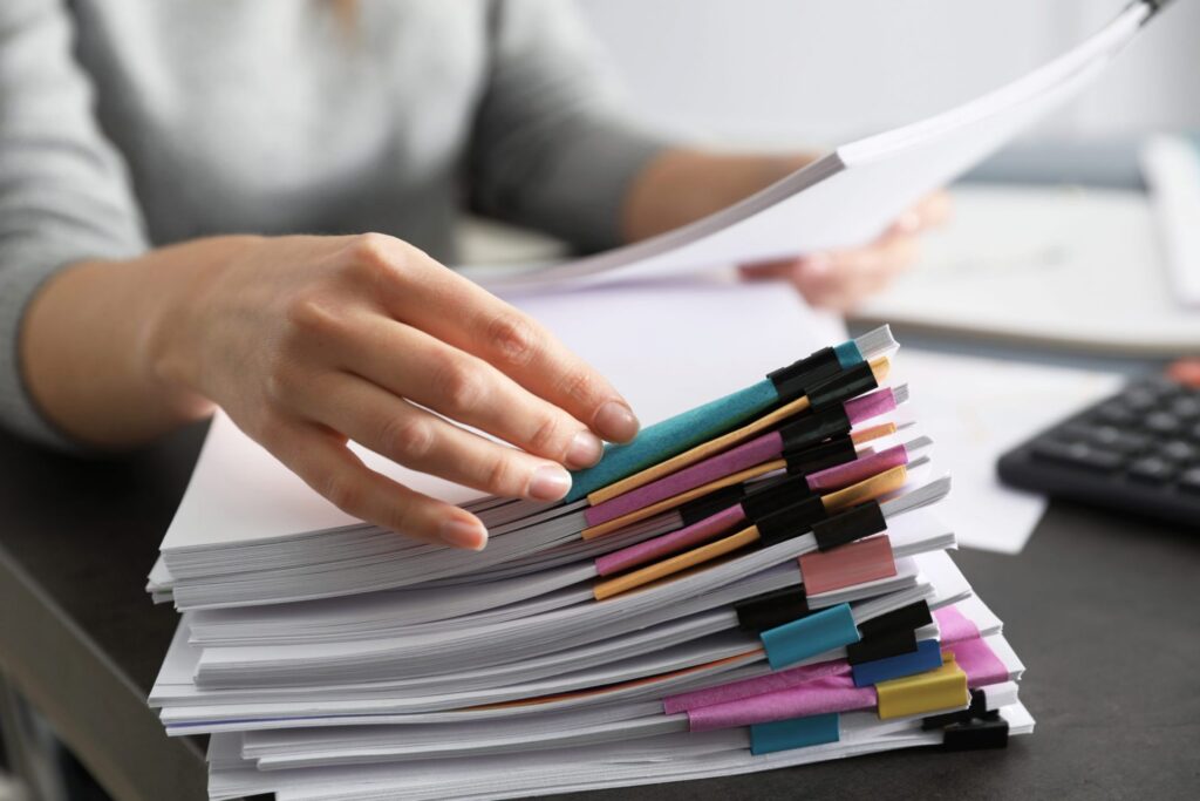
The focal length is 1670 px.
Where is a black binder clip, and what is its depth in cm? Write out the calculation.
Pixel: (969, 727)
Endpoints: (920, 727), (1007, 726)
Apparent size = √((1007 - 920)² + (727 - 726)²) = 87 px
Real size ≈ 2.4 cm
Distance = focal length × real size / apparent size = 1670 × 2.4 / 87 = 46.1 cm
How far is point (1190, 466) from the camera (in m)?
0.584
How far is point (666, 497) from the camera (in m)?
0.456
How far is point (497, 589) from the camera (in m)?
0.465
